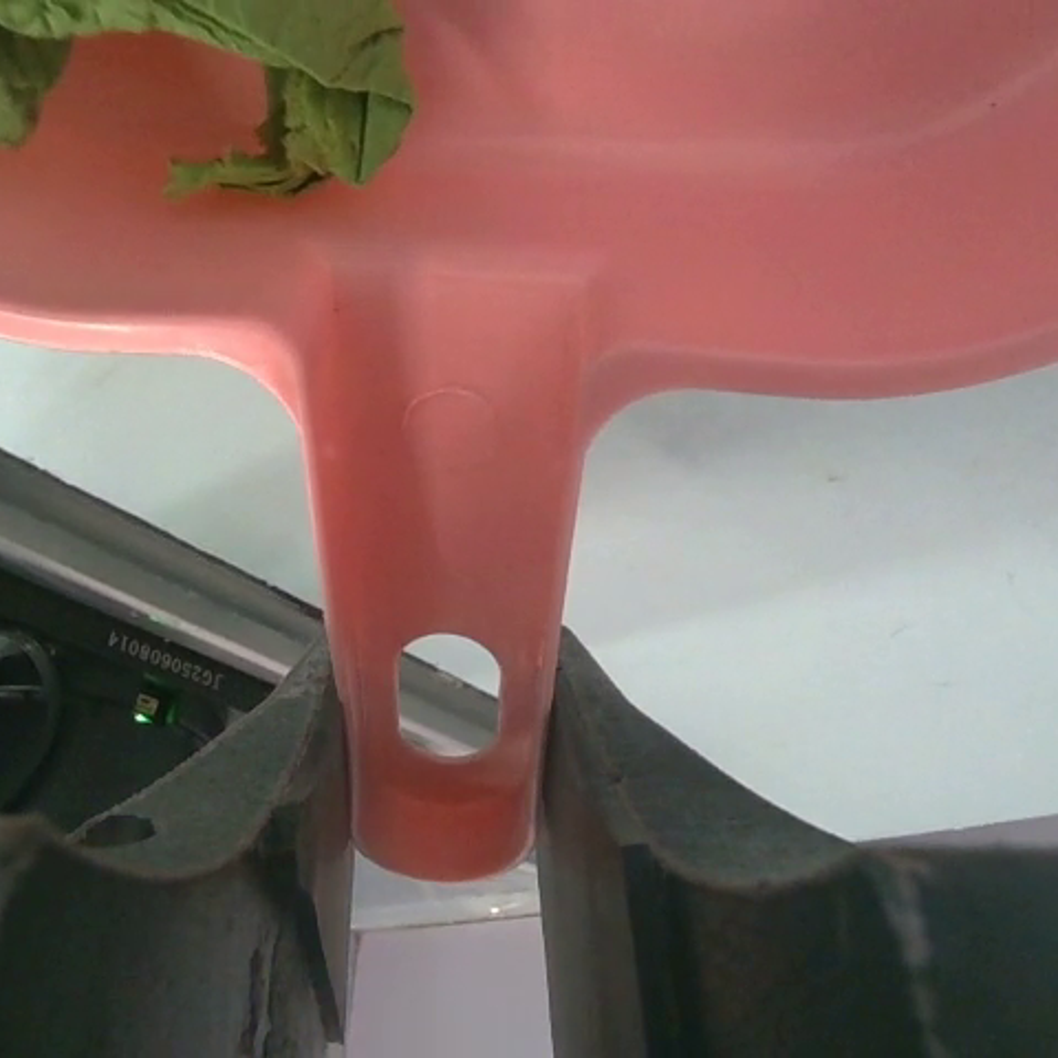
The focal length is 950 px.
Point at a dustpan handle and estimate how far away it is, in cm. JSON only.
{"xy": [437, 395], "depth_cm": 9.4}
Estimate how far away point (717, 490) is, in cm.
17.7
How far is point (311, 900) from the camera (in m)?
0.077
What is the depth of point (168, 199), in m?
0.095
